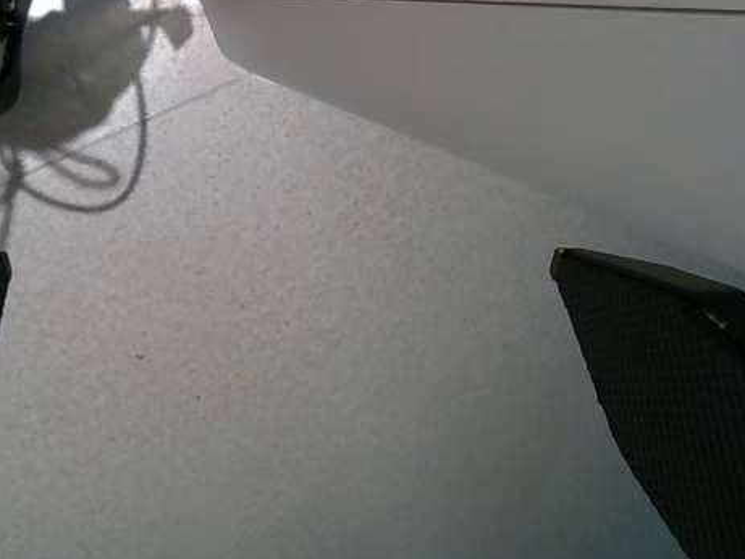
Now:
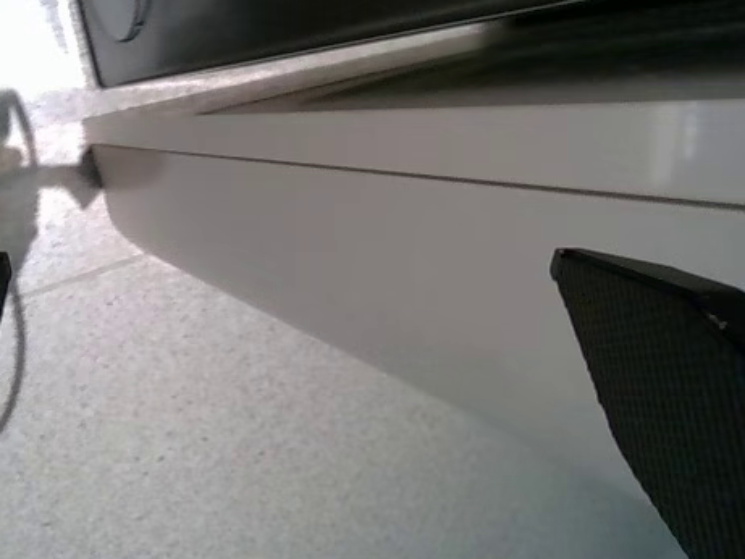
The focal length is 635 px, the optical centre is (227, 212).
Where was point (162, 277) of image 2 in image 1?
[264, 90]
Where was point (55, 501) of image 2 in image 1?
[203, 257]
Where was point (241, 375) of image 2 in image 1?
[335, 164]
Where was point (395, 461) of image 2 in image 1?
[474, 231]
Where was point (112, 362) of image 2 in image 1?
[232, 158]
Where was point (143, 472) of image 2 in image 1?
[264, 237]
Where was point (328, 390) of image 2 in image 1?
[411, 173]
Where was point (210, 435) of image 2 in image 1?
[314, 210]
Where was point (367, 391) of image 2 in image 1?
[446, 174]
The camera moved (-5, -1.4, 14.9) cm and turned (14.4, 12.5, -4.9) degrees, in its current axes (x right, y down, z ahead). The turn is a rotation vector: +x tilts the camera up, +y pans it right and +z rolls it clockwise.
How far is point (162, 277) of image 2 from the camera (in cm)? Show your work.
In image 1: (264, 90)
Lens distortion: small
Without the rotation = (264, 90) rotated by (-14.4, -12.5, 4.9) degrees = (128, 249)
Shift in x = 128 - 162 = -34 px
Pixels from centre = 128 - 227 = -99 px
Depth = (focal length * move right - pixels from centre * move ahead) / shift = (635 * (-5) - (-99) * 14.9) / (-34) = (-3175 - (-1475.1)) / (-34) = -1699.9 / (-34) = 50.0 cm
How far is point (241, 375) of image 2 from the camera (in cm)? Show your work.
In image 1: (335, 164)
Lens distortion: small
Without the rotation = (335, 164) rotated by (-14.4, -12.5, 4.9) degrees = (192, 328)
Shift in x = 192 - 241 = -49 px
Pixels from centre = 192 - 227 = -35 px
Depth = (focal length * move right - pixels from centre * move ahead) / shift = (635 * (-5) - (-35) * 14.9) / (-49) = (-3175 - (-521.5)) / (-49) = -2653.5 / (-49) = 54.2 cm
